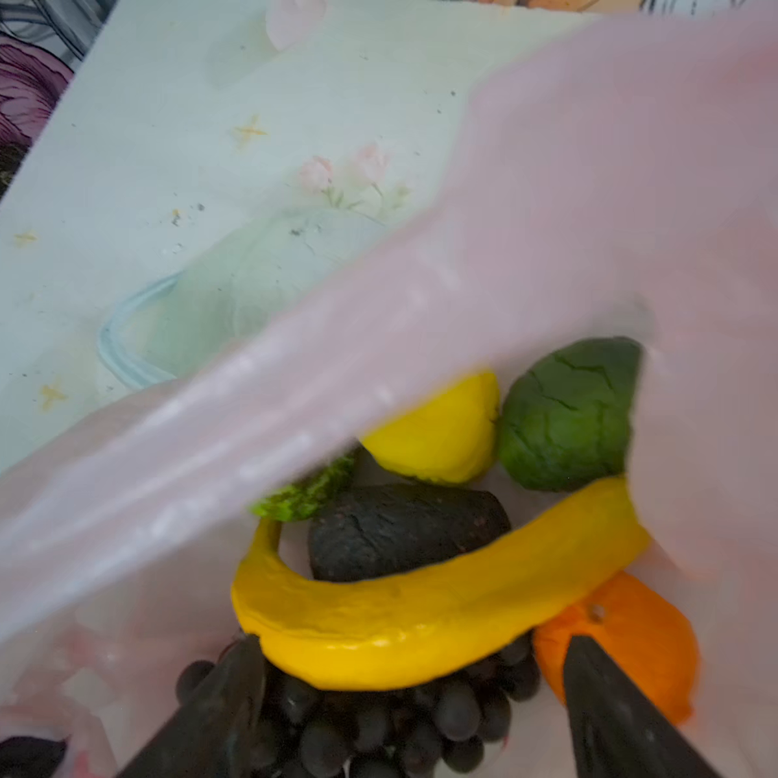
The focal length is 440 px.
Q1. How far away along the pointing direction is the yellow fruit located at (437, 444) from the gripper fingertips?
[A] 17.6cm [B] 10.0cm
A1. [B]

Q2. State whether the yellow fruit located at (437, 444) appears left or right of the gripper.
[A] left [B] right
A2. [B]

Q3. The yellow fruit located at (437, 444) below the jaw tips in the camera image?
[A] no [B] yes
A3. [A]

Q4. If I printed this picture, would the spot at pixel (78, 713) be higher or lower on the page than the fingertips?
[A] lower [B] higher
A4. [A]

